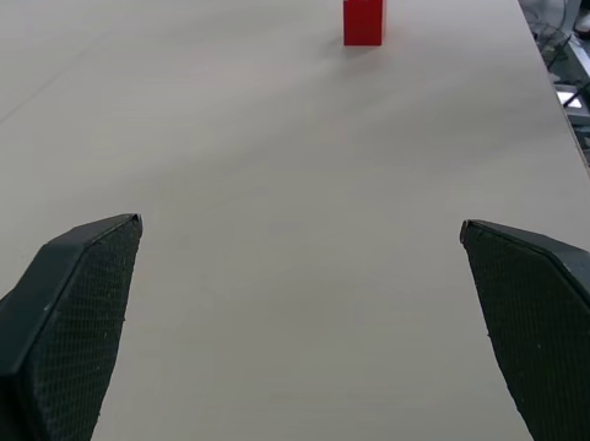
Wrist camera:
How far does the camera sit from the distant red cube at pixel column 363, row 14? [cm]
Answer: 41.7
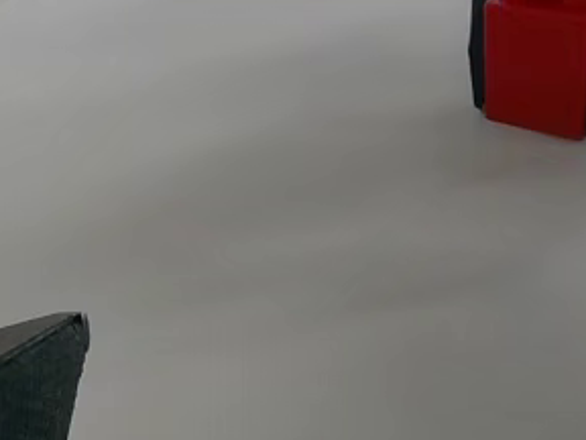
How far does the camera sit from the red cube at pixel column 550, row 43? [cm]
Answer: 22.7
